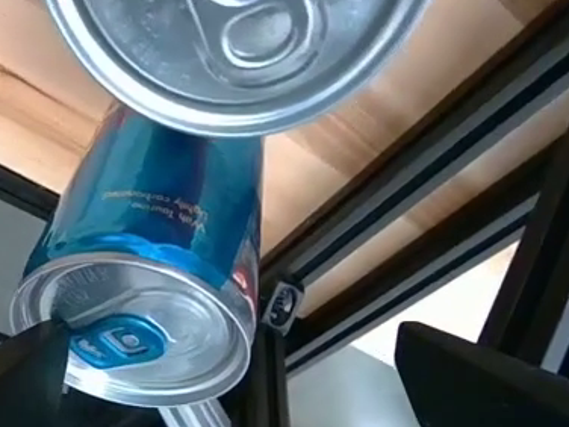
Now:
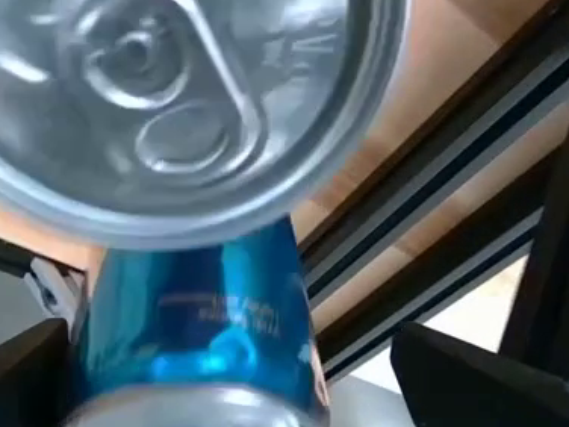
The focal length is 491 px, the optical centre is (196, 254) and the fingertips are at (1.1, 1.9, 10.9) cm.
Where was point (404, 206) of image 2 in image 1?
[419, 176]
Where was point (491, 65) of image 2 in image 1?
[514, 44]
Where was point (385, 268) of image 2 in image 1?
[392, 241]
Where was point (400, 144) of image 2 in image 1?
[421, 117]
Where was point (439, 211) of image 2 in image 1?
[451, 184]
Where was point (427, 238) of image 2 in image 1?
[437, 212]
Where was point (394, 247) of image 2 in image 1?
[403, 218]
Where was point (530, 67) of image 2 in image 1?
[548, 48]
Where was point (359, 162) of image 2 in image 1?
[381, 133]
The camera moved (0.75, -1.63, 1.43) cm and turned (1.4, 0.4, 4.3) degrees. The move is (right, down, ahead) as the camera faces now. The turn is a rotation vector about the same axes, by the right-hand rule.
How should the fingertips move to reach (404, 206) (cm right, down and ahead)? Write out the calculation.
In image 1: (419, 176)
Lens distortion: small
With the camera's turn undone = (419, 176) rotated by (-1.4, -0.4, -4.3) degrees = (408, 172)
Disparity in y = 172 − 206 = -34 px
Pixels from centre = 172 − 254 = -82 px
Depth = (focal length × move down − pixels from centre × move ahead) ÷ disparity = (491 × (-1.63) − (-82) × 1.43) ÷ (-34) = (-800.33 − (-117.26)) ÷ (-34) = -683.07 ÷ (-34) = 20.1 cm
Right of the camera = (x − centre x) × depth ÷ focal length = (404 − 196) × 20.1 ÷ 491 = 8.5 cm
Down from the camera = (y − centre y) × depth ÷ focal length = (206 − 254) × 20.1 ÷ 491 = -2.0 cm
Offset = (right, down, depth) − fingertips = (8.5, -2.0, 20.1) − (1.1, 1.9, 10.9) = (7.4, -3.9, 9.2) cm
Is that point where the fingertips would close? no
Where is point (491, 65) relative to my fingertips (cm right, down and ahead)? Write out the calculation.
In image 1: (514, 44)
Lens distortion: small
With the camera's turn undone = (514, 44) rotated by (-1.4, -0.4, -4.3) degrees = (490, 36)
Disparity in y = 36 − 65 = -29 px
Pixels from centre = 36 − 254 = -218 px
Depth = (focal length × move down − pixels from centre × move ahead) ÷ disparity = (491 × (-1.63) − (-218) × 1.43) ÷ (-29) = (-800.33 − (-311.74)) ÷ (-29) = -488.59 ÷ (-29) = 16.8 cm
Right of the camera = (x − centre x) × depth ÷ focal length = (491 − 196) × 16.8 ÷ 491 = 10.1 cm
Down from the camera = (y − centre y) × depth ÷ focal length = (65 − 254) × 16.8 ÷ 491 = -6.5 cm
Offset = (right, down, depth) − fingertips = (10.1, -6.5, 16.8) − (1.1, 1.9, 10.9) = (9.0, -8.4, 5.9) cm
Is that point where the fingertips would close? no
